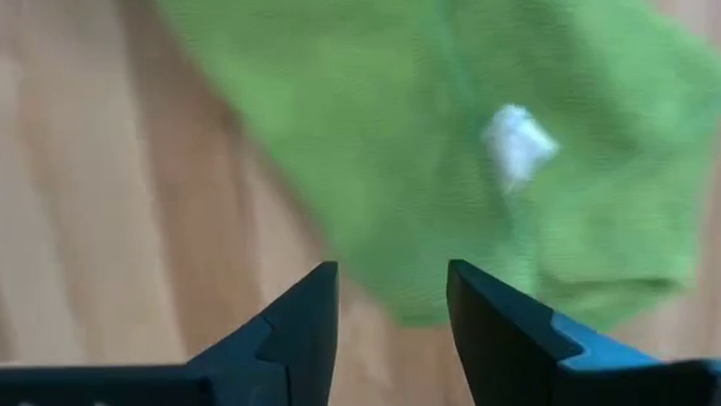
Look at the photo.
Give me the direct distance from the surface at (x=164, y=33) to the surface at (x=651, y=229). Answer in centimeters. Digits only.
22.6

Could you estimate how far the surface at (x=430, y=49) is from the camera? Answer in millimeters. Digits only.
169

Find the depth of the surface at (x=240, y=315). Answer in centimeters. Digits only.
19.7

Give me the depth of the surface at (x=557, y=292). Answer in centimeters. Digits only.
18.7

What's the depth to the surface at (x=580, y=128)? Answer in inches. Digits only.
6.8

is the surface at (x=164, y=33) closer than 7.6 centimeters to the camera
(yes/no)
No.

